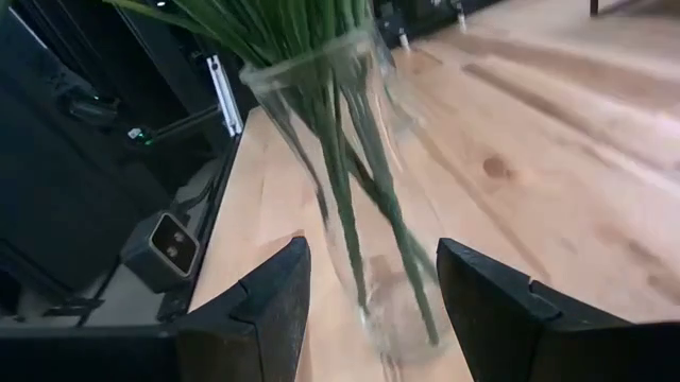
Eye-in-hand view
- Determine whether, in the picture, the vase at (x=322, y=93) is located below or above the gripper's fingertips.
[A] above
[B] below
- [A] above
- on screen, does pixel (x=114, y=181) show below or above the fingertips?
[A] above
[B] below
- [A] above
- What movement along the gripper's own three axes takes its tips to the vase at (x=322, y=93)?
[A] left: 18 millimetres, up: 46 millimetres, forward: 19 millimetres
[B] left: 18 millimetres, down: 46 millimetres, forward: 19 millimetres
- [A] left: 18 millimetres, up: 46 millimetres, forward: 19 millimetres
